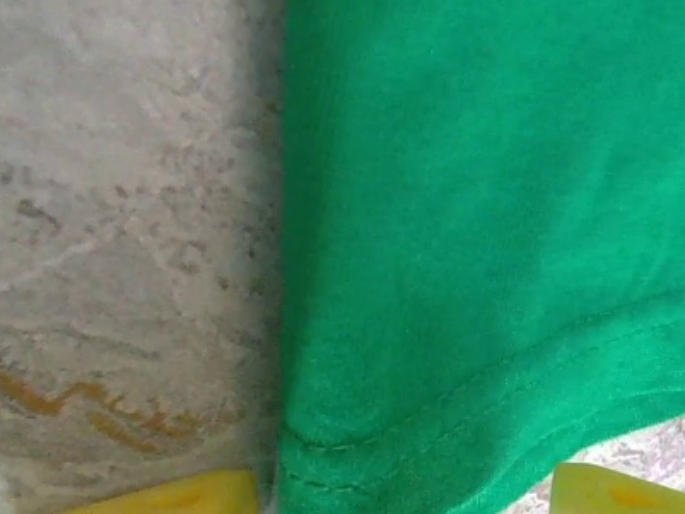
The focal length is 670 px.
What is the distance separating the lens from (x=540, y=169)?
8.9 centimetres

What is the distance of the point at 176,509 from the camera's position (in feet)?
0.254

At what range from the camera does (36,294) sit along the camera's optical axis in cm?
7.0

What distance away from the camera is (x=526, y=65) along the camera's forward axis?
0.082 m

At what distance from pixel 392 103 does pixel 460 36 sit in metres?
0.011

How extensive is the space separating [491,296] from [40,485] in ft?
0.197

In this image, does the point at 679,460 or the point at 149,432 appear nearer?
the point at 149,432

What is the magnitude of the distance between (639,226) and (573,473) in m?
0.042

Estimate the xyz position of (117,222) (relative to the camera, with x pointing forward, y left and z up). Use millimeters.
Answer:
(72, 23, 4)

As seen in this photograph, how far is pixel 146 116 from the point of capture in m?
0.069

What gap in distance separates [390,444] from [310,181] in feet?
0.121

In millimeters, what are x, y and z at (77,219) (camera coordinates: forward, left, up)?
(69, 27, 4)

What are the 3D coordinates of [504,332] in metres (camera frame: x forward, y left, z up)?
(0.096, -0.024, -0.011)

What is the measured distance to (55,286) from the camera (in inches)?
2.78

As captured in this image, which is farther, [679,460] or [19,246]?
[679,460]

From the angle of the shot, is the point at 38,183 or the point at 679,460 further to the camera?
the point at 679,460

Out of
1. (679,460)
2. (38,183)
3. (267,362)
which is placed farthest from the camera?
(679,460)

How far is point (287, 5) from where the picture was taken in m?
0.071

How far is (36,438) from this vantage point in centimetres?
7.6

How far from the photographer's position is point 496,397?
0.097 metres

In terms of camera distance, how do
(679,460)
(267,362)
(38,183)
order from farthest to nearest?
(679,460)
(267,362)
(38,183)

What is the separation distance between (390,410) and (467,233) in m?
0.025
